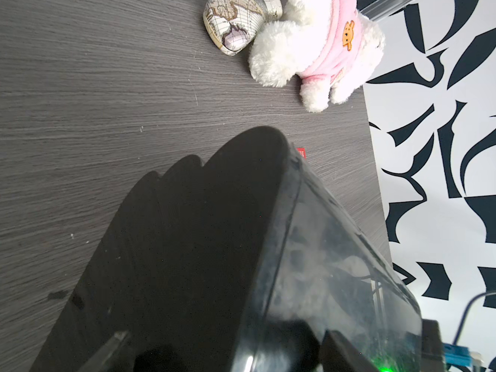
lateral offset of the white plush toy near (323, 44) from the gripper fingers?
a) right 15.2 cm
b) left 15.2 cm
a) right 15.2 cm
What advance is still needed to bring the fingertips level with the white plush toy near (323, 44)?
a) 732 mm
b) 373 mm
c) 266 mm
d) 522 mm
b) 373 mm
